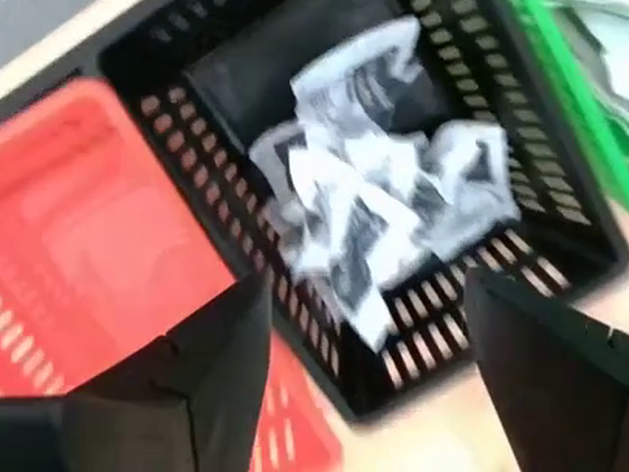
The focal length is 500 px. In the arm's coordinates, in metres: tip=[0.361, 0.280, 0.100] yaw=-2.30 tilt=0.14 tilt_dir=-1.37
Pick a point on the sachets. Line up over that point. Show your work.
Sachets: at (364, 201)
Where the gripper would land: (340, 230)
Error right in the picture ≈ 0.008 m
Error up in the picture ≈ 0.008 m
Picture right, in the arm's axes = (cos(yaw), sin(yaw)) = (cos(-2.30), sin(-2.30)) = (-0.666, -0.746)
Picture up, in the arm's axes = (-sin(yaw), cos(yaw)) = (0.746, -0.666)
Move = error right · picture right + error up · picture up = 0.008 · (-0.666, -0.746) + 0.008 · (0.746, -0.666) = (0.001, -0.011) m
New position = tip + move = (0.361, 0.280) + (0.001, -0.011) = (0.362, 0.269) m
Distance to move = √(0.001² + (-0.011)²) = 0.011 m
Lined up to begin with (within 0.02 m)? 0.011 < 0.02, so yes
